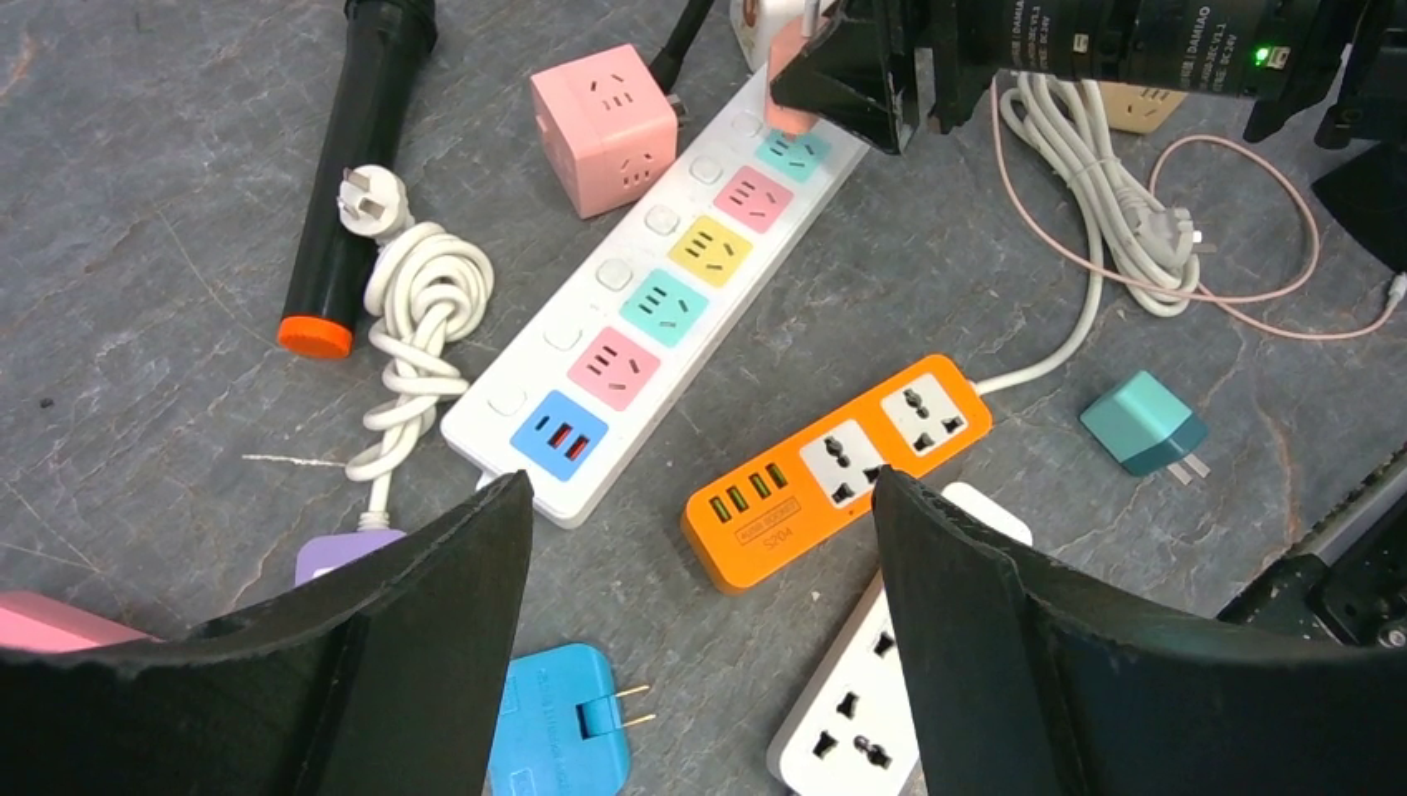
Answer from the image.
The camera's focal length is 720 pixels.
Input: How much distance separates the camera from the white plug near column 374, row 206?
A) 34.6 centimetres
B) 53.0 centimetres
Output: A) 34.6 centimetres
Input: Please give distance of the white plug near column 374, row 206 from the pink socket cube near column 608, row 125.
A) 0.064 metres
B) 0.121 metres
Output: B) 0.121 metres
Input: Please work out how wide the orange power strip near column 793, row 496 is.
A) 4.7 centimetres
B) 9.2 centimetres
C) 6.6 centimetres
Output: A) 4.7 centimetres
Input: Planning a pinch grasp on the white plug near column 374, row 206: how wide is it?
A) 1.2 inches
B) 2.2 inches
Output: A) 1.2 inches
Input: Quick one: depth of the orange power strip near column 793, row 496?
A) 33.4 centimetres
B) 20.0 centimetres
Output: A) 33.4 centimetres
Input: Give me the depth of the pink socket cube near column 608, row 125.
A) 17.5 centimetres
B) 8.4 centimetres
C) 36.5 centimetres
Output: C) 36.5 centimetres
